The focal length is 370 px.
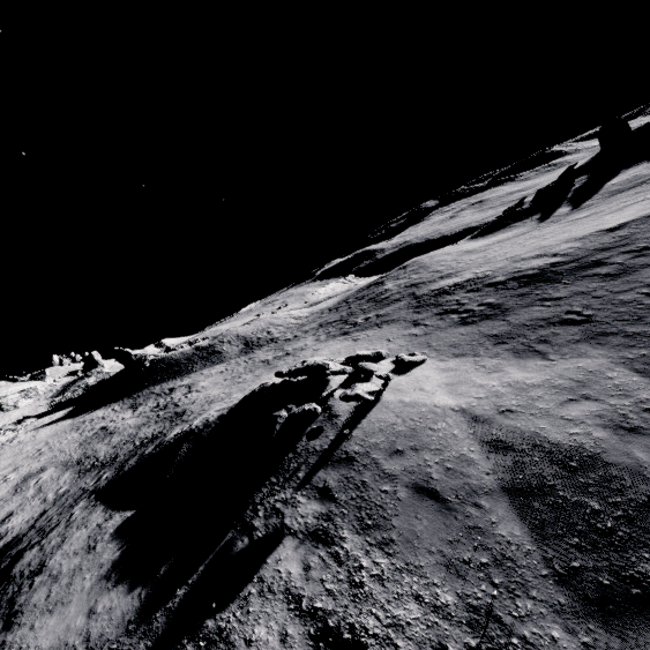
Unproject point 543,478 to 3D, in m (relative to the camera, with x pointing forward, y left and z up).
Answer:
(7.26, -4.17, -2.92)

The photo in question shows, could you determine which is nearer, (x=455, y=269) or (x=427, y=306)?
(x=427, y=306)

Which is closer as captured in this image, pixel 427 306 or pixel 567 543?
pixel 567 543

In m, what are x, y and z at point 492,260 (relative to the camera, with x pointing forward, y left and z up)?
(23.40, -10.62, 4.16)

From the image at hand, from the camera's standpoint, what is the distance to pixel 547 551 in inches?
246

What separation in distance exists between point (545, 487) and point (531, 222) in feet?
106

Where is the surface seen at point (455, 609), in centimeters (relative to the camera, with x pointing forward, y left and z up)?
(600, -203, -441)

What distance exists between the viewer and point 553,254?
60.9 feet

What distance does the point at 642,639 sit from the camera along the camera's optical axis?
16.2 ft

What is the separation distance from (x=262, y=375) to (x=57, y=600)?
46.7 ft

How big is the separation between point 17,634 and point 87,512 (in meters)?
5.61

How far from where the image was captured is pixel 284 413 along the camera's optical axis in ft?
38.3

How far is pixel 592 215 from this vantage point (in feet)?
79.3

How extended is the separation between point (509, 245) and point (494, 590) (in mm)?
24565

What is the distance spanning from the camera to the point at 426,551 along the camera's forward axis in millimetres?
6970

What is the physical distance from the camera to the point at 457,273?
2423cm

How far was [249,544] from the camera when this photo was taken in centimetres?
818

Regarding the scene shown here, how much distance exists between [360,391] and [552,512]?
477cm

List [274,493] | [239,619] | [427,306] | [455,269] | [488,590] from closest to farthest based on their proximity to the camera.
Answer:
[488,590] → [239,619] → [274,493] → [427,306] → [455,269]

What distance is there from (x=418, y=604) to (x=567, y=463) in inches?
150

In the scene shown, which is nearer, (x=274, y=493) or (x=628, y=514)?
(x=628, y=514)

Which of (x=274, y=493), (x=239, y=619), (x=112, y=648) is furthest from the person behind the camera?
(x=274, y=493)

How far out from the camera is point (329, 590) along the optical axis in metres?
6.77
